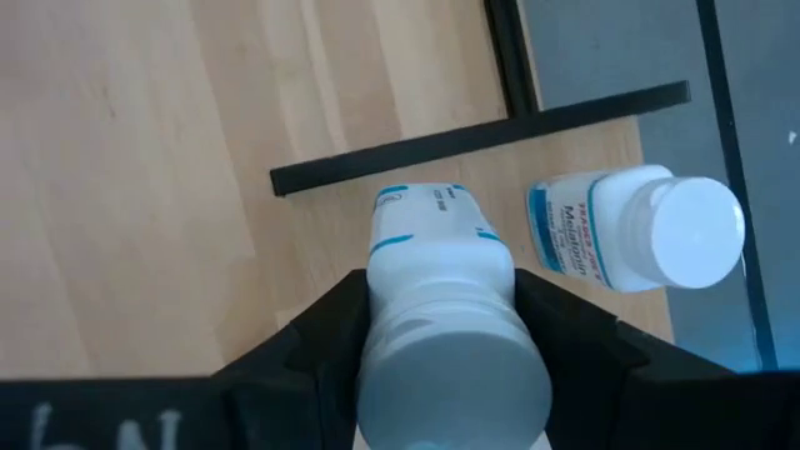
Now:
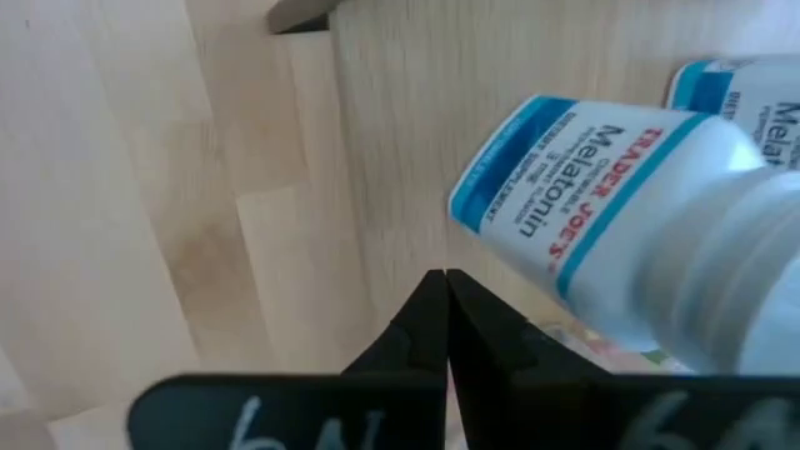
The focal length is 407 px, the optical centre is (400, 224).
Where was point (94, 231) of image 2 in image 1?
[175, 344]
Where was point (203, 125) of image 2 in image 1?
[248, 262]
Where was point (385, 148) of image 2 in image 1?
[320, 264]
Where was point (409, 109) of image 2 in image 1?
[331, 240]
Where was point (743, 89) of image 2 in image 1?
[552, 199]
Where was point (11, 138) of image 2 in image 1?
[133, 283]
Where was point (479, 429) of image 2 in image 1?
on the gripper
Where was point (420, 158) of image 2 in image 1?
[344, 268]
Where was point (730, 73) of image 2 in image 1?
[547, 189]
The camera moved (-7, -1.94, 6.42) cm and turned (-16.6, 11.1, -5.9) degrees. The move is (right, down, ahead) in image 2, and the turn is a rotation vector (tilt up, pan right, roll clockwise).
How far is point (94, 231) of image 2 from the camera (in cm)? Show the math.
Match in image 1: (175, 344)
Lens distortion: small
Corrected for the turn = (175, 344) rotated by (16.6, -11.1, 5.9) degrees = (63, 200)
Parallax in x = 63 - 94 = -31 px
Pixels from centre = 63 - 400 = -337 px
Depth = (focal length · move right - pixels from centre · move ahead) / parallax = (407 · (-7) - (-337) · 6.42) / (-31) = (-2849 - (-2163.54)) / (-31) = -685.46 / (-31) = 22.1 cm
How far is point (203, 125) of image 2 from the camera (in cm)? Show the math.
Match in image 1: (248, 262)
Lens distortion: small
Corrected for the turn = (248, 262) rotated by (16.6, -11.1, 5.9) degrees = (148, 118)
Parallax in x = 148 - 203 = -55 px
Pixels from centre = 148 - 400 = -252 px
Depth = (focal length · move right - pixels from centre · move ahead) / parallax = (407 · (-7) - (-252) · 6.42) / (-55) = (-2849 - (-1617.84)) / (-55) = -1231.16 / (-55) = 22.4 cm
